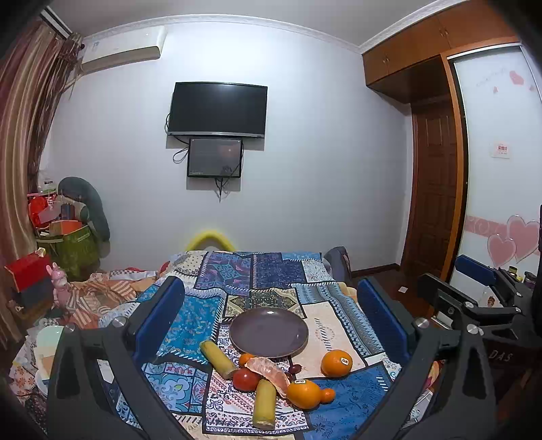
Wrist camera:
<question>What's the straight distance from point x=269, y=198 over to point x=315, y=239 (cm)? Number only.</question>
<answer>56</answer>
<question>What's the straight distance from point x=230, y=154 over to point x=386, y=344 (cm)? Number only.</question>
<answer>148</answer>
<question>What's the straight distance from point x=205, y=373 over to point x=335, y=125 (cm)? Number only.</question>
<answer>190</answer>
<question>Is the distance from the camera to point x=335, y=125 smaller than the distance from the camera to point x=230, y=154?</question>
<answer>no</answer>
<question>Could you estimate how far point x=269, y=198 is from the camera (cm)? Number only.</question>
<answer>163</answer>
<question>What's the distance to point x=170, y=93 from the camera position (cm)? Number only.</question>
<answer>127</answer>
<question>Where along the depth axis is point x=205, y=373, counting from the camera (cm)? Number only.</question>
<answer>31</answer>
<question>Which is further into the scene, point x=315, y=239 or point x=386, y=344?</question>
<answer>point x=315, y=239</answer>
